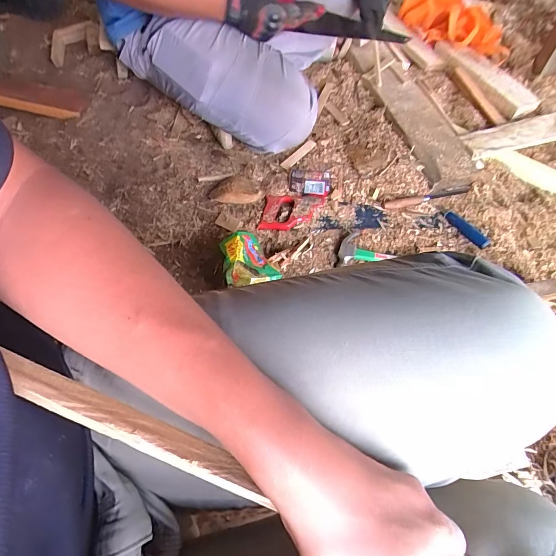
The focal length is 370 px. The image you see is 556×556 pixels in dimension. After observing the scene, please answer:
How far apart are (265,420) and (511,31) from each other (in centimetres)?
132.6

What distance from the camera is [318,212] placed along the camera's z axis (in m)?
0.786

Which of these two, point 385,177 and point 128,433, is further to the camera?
point 385,177

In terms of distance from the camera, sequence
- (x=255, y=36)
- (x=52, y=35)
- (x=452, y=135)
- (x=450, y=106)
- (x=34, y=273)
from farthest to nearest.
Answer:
1. (x=52, y=35)
2. (x=450, y=106)
3. (x=452, y=135)
4. (x=255, y=36)
5. (x=34, y=273)

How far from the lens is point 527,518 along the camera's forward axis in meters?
0.250

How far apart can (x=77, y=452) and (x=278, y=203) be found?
2.096 ft

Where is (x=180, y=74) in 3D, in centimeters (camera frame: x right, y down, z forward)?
(-22.3, -46.7, 83.8)

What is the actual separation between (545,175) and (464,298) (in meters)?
0.848

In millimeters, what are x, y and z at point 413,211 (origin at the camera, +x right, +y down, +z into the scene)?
(291, -143, 784)

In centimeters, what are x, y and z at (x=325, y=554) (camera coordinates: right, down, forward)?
(2.3, 13.3, 17.6)

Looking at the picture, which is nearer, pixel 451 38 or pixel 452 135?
pixel 452 135

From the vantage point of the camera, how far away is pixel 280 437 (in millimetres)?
187

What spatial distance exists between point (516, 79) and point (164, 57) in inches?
37.49

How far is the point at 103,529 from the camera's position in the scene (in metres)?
0.249

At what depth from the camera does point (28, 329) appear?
278 mm

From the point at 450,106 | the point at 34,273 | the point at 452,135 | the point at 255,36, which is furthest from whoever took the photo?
the point at 450,106

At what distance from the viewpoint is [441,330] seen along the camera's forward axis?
0.226 meters

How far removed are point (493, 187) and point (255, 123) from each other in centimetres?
55.1

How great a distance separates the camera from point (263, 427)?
18.6cm

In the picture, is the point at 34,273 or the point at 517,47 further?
the point at 517,47

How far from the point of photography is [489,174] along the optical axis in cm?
85.5

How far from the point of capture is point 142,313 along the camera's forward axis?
20.4 centimetres

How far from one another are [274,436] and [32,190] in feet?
0.655
